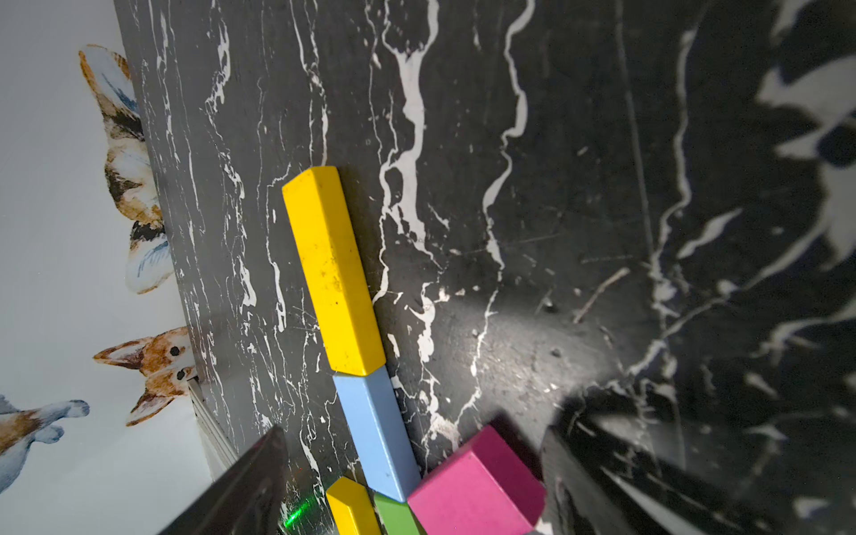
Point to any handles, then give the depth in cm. Handles not found.
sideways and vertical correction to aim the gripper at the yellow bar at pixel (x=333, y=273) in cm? Left by 3.7 centimetres, then up by 2.9 centimetres.
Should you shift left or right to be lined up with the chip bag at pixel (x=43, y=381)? Not in view.
